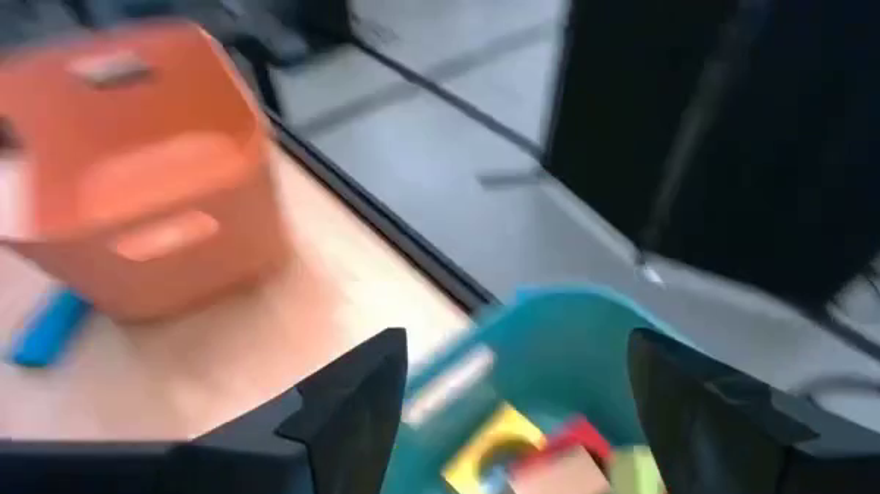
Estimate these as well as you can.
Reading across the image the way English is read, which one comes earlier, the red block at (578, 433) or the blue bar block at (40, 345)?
The blue bar block.
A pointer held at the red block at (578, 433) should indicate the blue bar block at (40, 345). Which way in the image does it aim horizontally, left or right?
Left.
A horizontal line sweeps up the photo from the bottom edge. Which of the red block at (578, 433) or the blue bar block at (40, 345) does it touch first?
The red block.
